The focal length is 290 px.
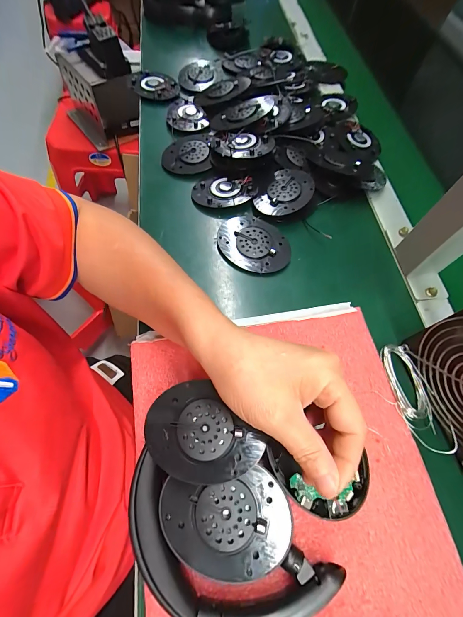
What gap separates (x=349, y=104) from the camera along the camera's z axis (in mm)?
451

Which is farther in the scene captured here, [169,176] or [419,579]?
[169,176]

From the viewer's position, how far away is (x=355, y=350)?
0.28 meters

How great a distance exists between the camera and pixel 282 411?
161mm

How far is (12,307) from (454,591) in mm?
388

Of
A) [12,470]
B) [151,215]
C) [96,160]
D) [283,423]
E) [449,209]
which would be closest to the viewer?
[283,423]

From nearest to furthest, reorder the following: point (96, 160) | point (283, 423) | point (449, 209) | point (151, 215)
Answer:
point (283, 423) → point (449, 209) → point (151, 215) → point (96, 160)

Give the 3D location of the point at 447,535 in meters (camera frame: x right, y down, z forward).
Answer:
(0.166, 0.175, 0.220)

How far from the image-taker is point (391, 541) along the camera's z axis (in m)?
0.22

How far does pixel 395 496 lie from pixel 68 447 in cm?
27.3

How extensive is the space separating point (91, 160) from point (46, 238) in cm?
68.7

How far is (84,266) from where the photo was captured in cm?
26.6

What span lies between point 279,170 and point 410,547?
1.299 feet

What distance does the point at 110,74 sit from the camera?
0.69m

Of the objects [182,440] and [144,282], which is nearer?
[182,440]

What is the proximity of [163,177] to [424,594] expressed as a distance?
46.6 centimetres

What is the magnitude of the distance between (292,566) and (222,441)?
0.09m

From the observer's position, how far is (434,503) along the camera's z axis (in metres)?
0.23

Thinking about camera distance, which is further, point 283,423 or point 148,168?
point 148,168

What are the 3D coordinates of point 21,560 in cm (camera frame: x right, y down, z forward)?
(-14.1, 16.9, 19.3)

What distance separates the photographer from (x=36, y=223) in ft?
0.71

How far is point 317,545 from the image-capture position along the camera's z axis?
0.700 ft

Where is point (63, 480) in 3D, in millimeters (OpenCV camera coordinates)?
(-138, 141, 235)
